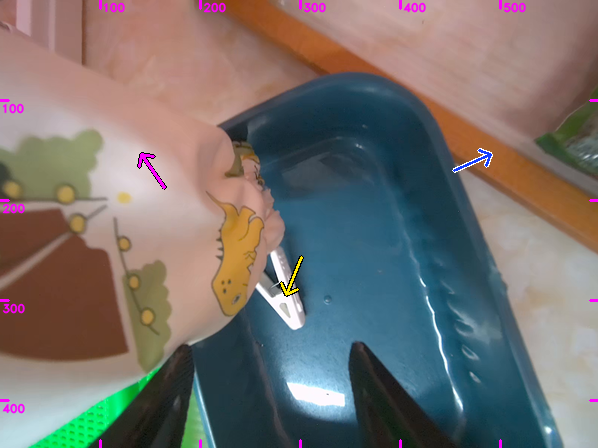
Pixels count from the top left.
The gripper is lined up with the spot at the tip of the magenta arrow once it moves 3.8 cm to the left and 7.0 cm up.
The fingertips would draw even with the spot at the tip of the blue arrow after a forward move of 9.1 cm.
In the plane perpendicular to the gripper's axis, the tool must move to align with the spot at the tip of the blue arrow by 13.4 cm to the right and 5.1 cm up.
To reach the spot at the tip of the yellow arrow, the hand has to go right.
